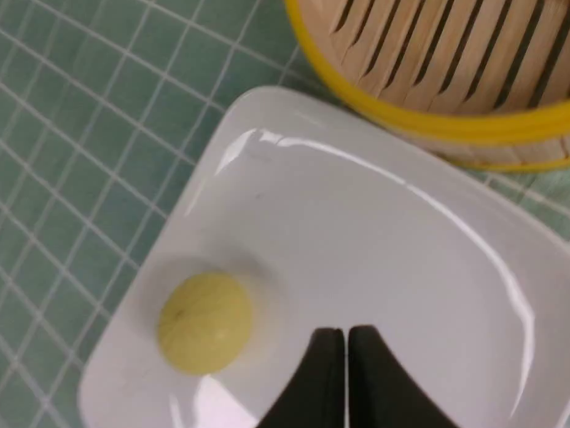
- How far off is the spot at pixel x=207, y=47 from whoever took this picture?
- 17.0 inches
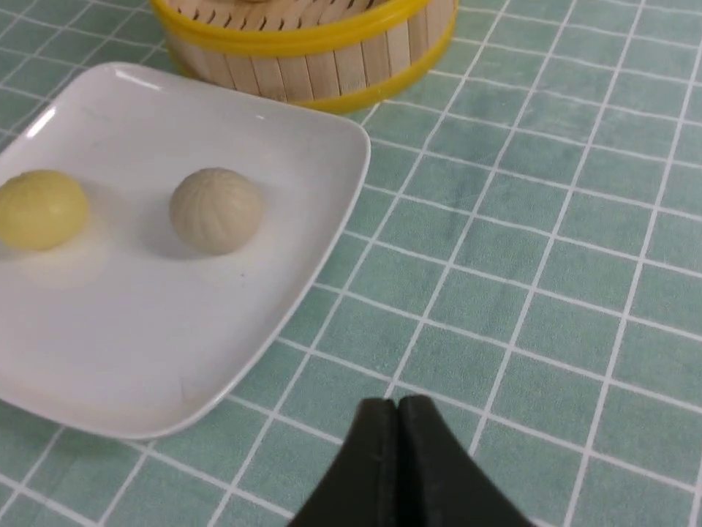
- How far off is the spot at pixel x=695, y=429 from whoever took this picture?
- 11.9 inches
